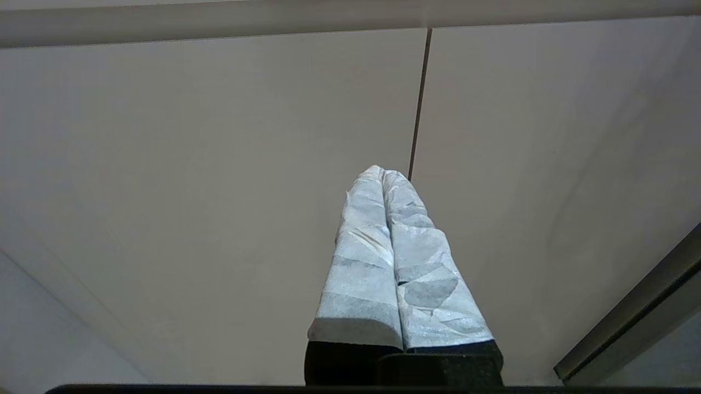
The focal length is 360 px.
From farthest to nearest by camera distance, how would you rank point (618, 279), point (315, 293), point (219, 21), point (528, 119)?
point (618, 279)
point (315, 293)
point (528, 119)
point (219, 21)

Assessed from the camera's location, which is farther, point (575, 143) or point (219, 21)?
point (575, 143)

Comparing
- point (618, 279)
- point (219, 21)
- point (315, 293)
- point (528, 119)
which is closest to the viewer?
point (219, 21)

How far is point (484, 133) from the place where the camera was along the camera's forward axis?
15.05 inches

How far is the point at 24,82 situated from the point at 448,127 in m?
0.365

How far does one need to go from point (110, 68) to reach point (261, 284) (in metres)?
0.312

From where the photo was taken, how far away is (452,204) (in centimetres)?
45.4

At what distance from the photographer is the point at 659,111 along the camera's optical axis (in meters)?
0.416

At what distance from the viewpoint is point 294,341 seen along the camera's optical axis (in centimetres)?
62.9

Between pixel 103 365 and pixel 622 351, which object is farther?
pixel 622 351

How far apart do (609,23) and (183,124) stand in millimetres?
403

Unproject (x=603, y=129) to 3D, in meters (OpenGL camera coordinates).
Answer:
(0.298, 0.083, -0.414)

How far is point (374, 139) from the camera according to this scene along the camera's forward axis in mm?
356

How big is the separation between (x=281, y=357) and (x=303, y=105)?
525 mm

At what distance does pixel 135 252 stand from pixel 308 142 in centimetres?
24.8

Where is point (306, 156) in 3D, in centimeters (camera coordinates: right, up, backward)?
(-4.2, 4.4, -35.5)

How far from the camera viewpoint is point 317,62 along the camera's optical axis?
0.964 feet

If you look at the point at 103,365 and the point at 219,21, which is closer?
the point at 219,21

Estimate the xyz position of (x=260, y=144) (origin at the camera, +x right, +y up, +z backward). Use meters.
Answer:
(-0.083, 0.054, -0.338)

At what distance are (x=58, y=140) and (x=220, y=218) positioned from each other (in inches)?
6.20

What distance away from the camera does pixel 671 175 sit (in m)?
0.509

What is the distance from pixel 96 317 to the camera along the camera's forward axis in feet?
1.597

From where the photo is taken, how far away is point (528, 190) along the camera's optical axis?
0.461 metres
